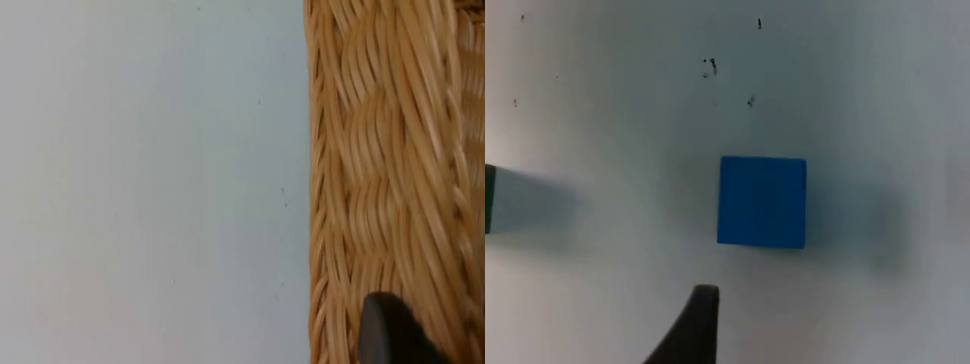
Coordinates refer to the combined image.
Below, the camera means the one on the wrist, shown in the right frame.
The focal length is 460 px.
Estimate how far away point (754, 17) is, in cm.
32.4
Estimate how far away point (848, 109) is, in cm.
30.8
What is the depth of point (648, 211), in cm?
31.9
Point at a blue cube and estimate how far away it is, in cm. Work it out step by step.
Pixel: (763, 202)
Edges: (760, 246), (764, 157)
Size in the image = √((764 - 760)² + (246 - 157)²) = 89 px
Actual size ≈ 5.1 cm
Distance = focal length · actual size / size in the image = 460 · 5.1 / 89 = 26.4 cm
